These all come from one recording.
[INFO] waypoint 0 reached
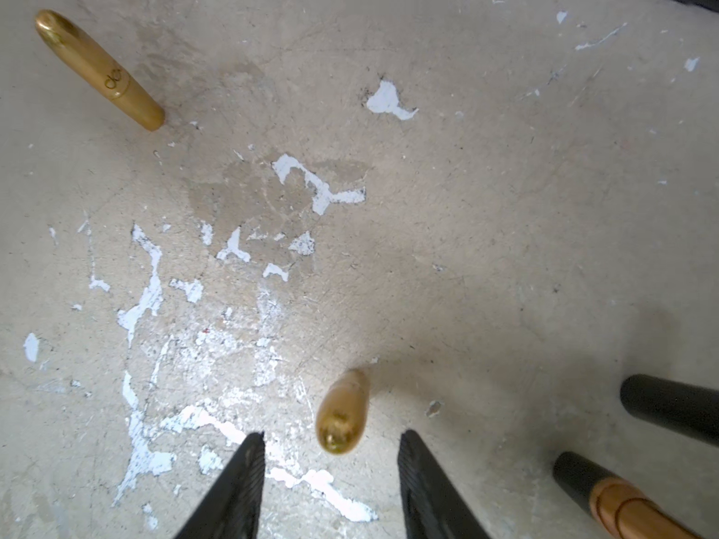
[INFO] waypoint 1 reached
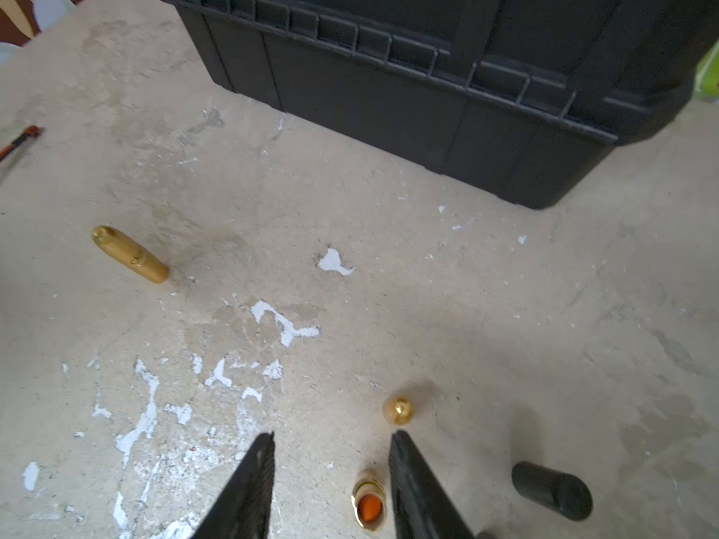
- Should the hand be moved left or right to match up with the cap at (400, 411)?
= right
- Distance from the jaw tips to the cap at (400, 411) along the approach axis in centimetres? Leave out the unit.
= 7.3
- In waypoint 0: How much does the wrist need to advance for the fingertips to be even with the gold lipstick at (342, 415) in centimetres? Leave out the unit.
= 1.1
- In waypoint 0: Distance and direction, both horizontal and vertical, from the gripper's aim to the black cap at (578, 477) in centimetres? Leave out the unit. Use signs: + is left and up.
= (-10.9, -4.7)
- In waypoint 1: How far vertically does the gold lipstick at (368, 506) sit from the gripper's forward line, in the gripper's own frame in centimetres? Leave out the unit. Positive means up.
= -8.5
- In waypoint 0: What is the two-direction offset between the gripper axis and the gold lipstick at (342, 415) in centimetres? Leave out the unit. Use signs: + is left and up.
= (-0.4, 0.2)
